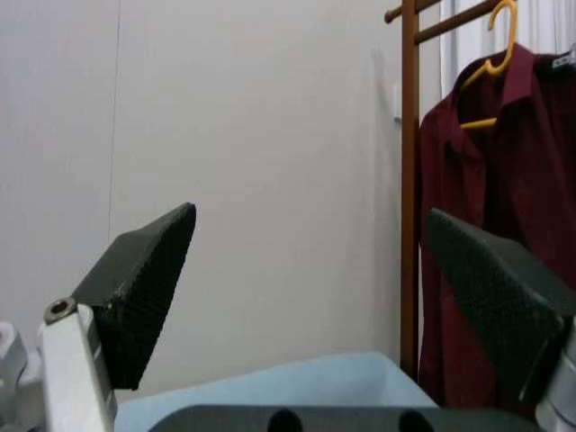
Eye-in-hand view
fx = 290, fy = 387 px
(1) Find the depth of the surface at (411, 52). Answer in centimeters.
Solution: 82.7
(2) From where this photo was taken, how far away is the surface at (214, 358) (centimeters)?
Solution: 63.1
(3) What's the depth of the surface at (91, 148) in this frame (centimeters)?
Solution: 55.0
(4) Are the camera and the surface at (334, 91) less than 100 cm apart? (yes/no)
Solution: yes
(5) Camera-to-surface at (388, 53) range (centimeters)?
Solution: 98.4
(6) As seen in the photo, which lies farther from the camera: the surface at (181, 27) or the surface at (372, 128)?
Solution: surface at (372, 128)
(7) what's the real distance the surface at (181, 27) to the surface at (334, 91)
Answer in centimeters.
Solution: 43.3
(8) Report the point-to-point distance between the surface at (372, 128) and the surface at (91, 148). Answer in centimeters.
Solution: 76.3
